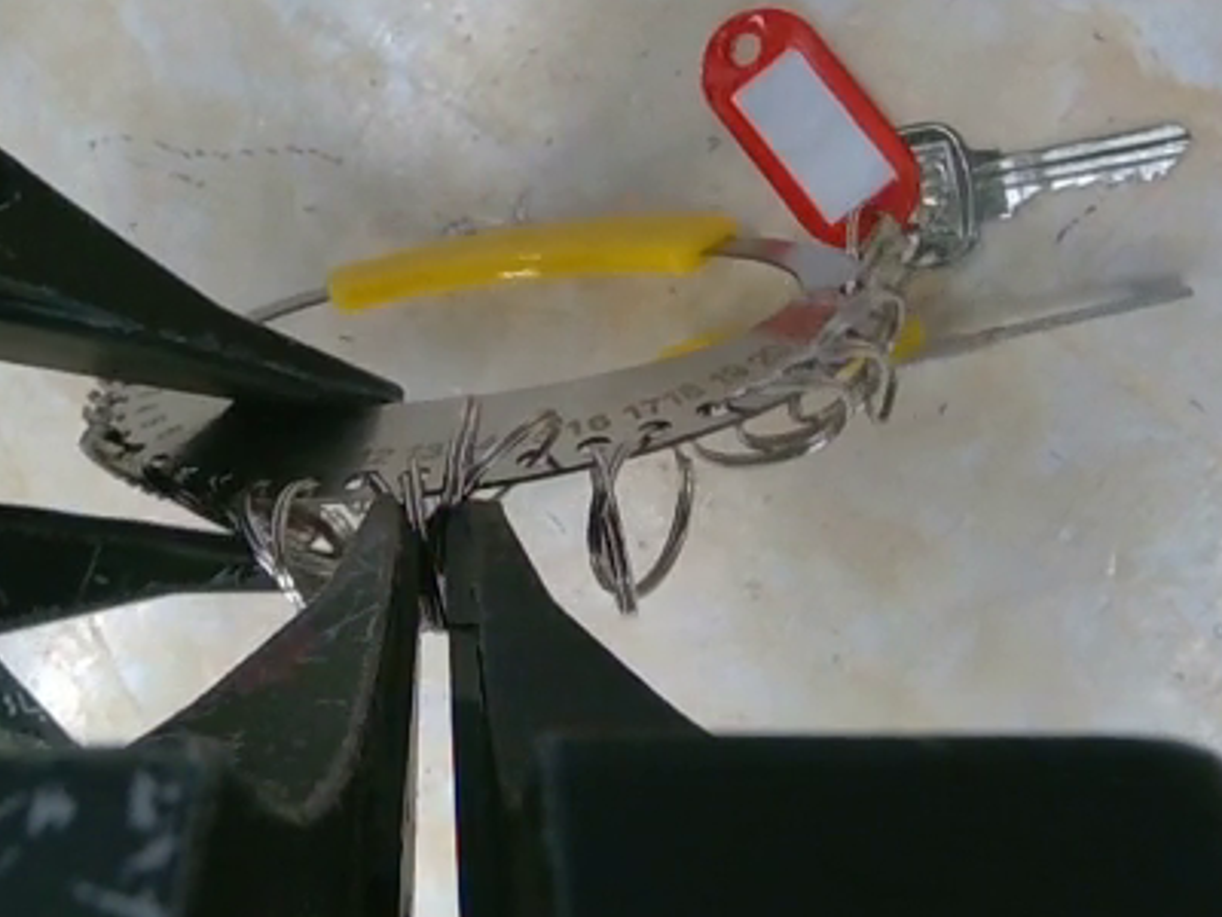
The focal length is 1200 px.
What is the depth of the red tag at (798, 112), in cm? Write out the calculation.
Actual span ≈ 4.4 cm
Endpoints: (727, 21), (878, 214)
Span in the image = √((878 - 727)² + (214 - 21)²) = 245 px
Depth = focal length · actual span / span in the image = 1200 · 4.4 / 245 = 21.6 cm
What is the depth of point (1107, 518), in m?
0.200
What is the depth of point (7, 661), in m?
0.306
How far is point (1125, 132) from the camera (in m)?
0.194
